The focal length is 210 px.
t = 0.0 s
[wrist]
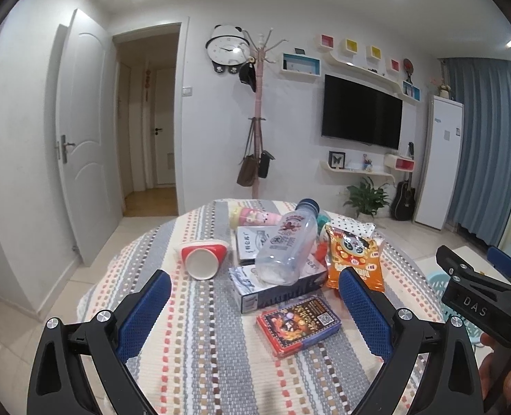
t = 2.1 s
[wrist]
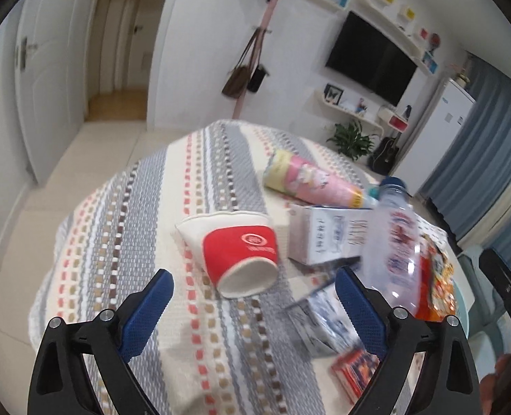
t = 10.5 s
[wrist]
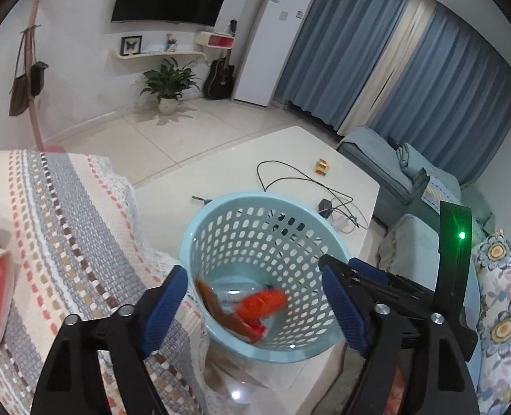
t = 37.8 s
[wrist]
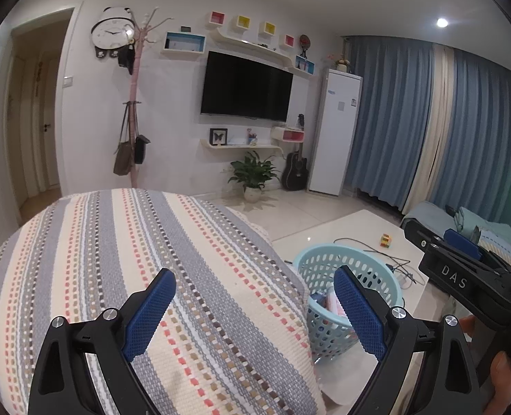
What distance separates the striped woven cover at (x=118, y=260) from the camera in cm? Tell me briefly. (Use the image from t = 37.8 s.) About 25.7cm.
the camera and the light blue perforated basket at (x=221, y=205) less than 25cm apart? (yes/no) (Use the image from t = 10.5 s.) no
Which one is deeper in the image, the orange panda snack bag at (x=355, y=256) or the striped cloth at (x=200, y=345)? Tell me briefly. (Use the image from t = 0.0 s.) The orange panda snack bag is more distant.
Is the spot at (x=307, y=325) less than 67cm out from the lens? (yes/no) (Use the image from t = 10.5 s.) yes
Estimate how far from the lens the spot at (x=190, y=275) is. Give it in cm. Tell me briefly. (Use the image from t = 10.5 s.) Close to 21.4cm.
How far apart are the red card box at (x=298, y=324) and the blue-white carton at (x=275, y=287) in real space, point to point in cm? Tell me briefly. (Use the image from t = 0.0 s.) Looks like 5.7cm.
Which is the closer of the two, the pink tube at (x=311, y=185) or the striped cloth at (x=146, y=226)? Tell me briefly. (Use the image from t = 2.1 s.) Pretty sure it's the striped cloth.
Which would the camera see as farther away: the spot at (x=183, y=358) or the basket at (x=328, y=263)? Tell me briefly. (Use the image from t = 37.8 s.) The farther one is the basket at (x=328, y=263).
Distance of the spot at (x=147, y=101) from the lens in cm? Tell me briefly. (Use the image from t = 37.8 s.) Depth: 142.7cm.
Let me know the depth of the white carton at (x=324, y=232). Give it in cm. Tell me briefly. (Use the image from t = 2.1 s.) It's roughly 19.0cm from the lens.
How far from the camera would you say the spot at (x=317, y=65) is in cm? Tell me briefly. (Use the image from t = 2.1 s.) Looks like 142.6cm.
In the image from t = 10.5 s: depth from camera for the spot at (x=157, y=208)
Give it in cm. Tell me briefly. About 55.3cm.
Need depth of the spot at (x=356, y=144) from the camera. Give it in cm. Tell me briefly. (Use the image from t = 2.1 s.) About 179.3cm.
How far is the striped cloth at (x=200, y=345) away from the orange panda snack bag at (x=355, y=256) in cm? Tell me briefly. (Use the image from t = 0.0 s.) It's about 22.0cm.
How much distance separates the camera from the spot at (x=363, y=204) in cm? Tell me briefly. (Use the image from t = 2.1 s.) 25.6cm.
